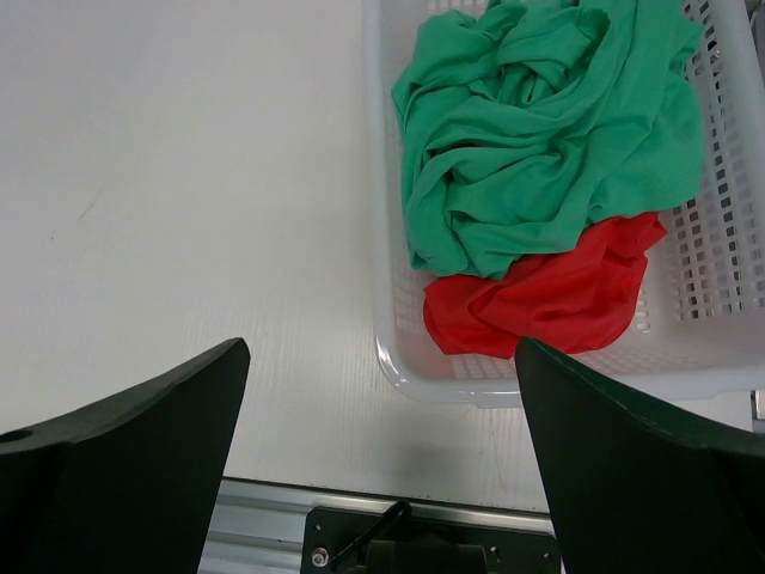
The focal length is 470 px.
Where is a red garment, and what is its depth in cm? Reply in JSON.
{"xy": [571, 299], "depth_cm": 33.6}
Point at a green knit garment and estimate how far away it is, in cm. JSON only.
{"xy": [548, 113], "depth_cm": 29.5}
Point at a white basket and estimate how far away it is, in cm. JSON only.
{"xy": [695, 340], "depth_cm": 33.2}
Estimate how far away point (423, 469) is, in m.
0.386
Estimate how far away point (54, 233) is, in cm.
45.9
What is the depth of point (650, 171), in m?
0.309
